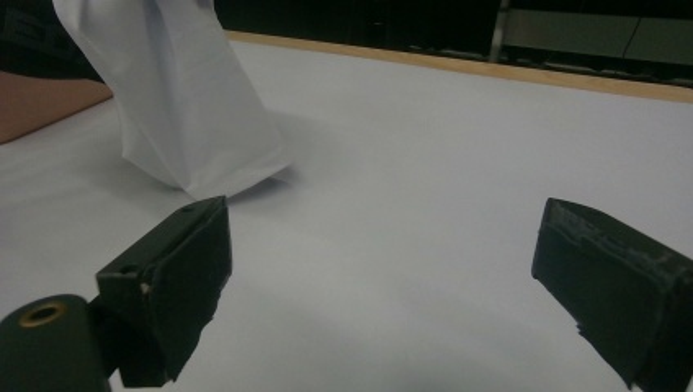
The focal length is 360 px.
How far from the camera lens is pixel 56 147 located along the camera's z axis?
0.348 meters

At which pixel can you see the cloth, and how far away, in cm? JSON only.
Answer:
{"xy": [188, 105], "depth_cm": 23.7}

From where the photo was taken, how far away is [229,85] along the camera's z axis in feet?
0.796

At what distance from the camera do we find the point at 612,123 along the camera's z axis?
0.322 meters

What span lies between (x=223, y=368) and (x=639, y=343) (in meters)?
0.169

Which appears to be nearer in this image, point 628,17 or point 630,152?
point 630,152

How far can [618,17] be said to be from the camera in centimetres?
132.1

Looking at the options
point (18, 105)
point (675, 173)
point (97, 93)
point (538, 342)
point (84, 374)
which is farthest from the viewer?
point (97, 93)

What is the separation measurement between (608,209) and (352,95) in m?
0.264

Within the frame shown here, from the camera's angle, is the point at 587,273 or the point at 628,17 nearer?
the point at 587,273

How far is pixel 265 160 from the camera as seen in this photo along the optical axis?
0.865 feet

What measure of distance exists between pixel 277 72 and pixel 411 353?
396mm

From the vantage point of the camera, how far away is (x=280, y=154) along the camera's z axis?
0.872 feet

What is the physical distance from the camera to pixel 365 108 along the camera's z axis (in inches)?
14.61

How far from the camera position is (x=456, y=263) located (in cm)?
21.2

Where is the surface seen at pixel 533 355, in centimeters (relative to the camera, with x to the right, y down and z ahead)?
(8.9, 7.6, 16.8)

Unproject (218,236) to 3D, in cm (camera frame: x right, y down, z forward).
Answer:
(-2.9, 0.9, 8.0)

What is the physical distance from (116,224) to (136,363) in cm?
23.5
